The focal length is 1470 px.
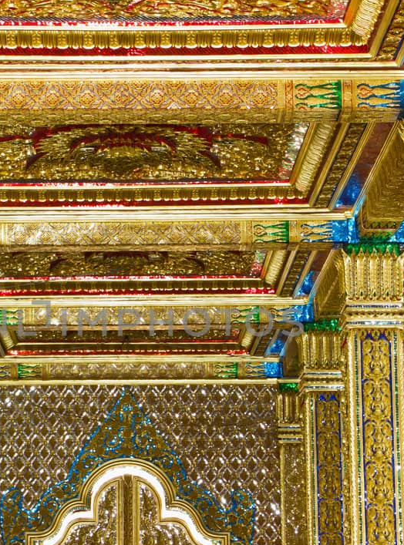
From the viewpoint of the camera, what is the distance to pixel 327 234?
445 inches

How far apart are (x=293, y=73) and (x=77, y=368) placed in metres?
8.62

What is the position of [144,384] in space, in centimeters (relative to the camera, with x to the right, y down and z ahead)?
(-66, 128, 1683)

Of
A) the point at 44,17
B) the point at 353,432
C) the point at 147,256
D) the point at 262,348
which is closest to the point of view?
the point at 44,17

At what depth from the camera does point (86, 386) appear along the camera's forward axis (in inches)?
662

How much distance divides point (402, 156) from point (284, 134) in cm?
87

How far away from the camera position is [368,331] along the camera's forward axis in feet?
36.4

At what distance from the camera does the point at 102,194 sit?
10867mm

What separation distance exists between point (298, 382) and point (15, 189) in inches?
210

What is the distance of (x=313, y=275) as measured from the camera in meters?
13.3

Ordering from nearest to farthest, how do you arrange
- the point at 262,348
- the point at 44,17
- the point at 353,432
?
the point at 44,17, the point at 353,432, the point at 262,348

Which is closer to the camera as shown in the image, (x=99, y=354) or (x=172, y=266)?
(x=172, y=266)

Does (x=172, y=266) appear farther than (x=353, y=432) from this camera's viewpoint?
Yes

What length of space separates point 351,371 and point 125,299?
11.7ft

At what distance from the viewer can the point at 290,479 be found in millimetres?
16152

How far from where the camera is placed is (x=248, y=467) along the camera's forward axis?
16804 mm

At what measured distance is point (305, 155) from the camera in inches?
400

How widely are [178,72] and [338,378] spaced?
5792 millimetres

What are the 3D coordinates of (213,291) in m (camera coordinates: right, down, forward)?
(0.11, 0.18, 13.99)

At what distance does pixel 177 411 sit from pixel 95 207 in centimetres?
603

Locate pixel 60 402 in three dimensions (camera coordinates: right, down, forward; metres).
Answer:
(-1.62, 1.48, 16.77)

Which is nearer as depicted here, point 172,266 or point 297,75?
point 297,75

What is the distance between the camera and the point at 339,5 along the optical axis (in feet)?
26.2
